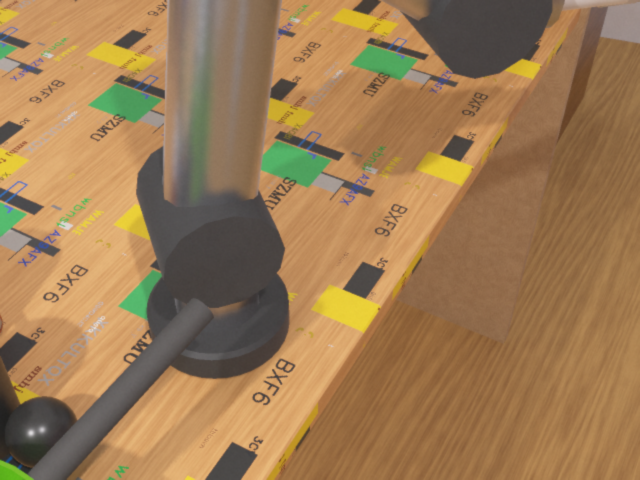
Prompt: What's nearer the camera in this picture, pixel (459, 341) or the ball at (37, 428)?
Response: ball at (37, 428)

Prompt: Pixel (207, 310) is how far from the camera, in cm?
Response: 62.7

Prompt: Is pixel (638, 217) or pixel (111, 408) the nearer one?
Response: pixel (111, 408)

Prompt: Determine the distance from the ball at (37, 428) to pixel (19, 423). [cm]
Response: 1.6

